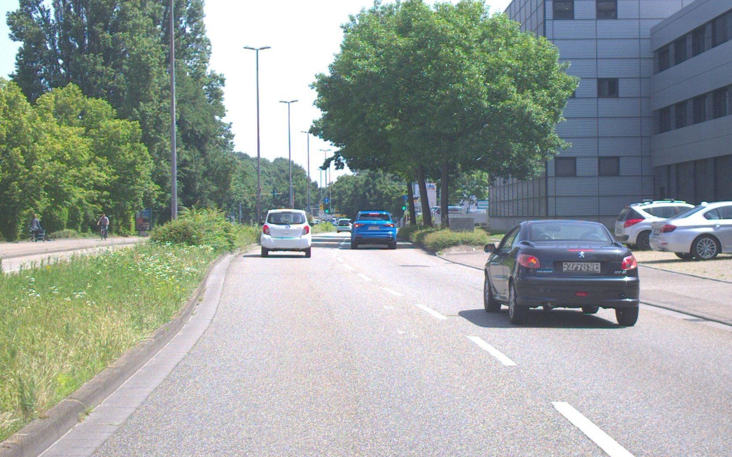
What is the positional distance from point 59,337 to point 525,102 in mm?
49573

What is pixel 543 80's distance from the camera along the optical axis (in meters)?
66.5

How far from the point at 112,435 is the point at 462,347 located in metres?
6.94

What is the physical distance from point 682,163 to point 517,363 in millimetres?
64495

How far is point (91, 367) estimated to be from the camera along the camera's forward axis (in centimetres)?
1200

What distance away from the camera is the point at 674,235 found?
37.0 metres

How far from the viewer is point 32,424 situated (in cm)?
940

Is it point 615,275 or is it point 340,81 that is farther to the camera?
point 340,81

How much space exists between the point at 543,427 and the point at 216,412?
247 centimetres

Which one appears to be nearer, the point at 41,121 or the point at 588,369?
the point at 588,369

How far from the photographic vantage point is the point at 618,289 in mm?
17781

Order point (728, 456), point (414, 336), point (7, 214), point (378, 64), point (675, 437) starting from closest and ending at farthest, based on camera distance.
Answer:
1. point (728, 456)
2. point (675, 437)
3. point (414, 336)
4. point (378, 64)
5. point (7, 214)

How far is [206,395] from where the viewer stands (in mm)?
11988

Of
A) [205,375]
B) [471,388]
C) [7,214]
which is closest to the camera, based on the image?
[471,388]

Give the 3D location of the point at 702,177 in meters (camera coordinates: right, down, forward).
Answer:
(16.94, -2.55, 73.41)

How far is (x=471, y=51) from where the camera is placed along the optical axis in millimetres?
62008

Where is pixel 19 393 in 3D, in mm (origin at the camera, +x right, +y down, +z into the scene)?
(-2235, 1060, 9429)

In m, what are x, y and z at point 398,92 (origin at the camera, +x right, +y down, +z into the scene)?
(1.42, -5.89, 63.73)

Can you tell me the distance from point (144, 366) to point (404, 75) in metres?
51.6

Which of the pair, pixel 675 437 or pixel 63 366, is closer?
pixel 675 437

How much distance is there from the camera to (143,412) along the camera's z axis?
36.2ft

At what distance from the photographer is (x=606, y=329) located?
1910 centimetres

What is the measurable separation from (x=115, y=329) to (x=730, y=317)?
32.3 ft
